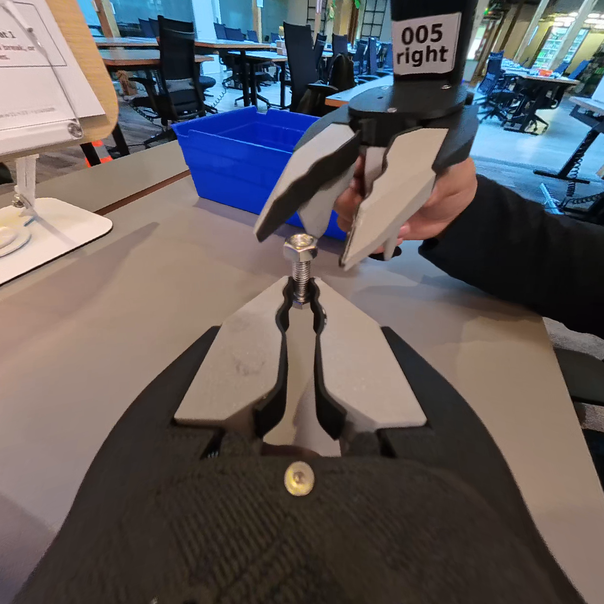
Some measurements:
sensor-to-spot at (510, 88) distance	4.81 m.
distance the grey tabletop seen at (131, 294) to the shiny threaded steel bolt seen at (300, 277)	0.23 m.
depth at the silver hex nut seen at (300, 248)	0.12 m.
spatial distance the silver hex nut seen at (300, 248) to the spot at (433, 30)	0.15 m.
